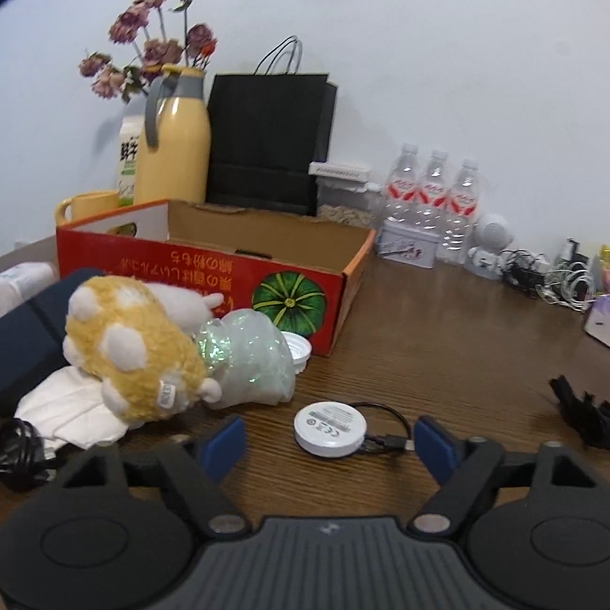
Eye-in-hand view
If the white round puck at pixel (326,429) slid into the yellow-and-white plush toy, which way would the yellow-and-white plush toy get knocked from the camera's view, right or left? left
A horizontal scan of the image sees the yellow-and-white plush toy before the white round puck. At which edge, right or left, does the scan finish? right
